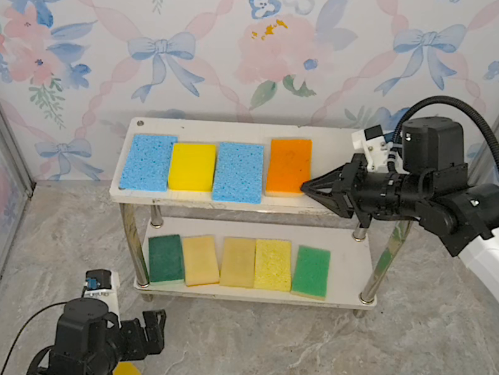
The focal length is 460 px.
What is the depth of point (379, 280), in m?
0.87
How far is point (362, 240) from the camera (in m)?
1.03
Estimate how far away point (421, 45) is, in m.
0.97
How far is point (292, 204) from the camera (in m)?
0.72
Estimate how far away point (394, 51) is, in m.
0.98
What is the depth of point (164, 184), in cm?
72.8
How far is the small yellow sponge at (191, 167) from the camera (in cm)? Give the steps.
True span ≈ 7.4 cm
Edges: (168, 167), (214, 167)
Span in the image = 214 − 168 = 46 px
Depth = focal length × true span ÷ span in the image = 460 × 7.4 ÷ 46 = 74.0 cm
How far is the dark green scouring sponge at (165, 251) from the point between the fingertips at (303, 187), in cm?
38.8
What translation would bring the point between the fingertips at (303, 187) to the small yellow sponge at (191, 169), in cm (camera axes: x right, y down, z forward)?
-17.5, -3.3, 2.8
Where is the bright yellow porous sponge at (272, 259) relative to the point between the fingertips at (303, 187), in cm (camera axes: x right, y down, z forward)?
-1.9, 12.6, 26.5
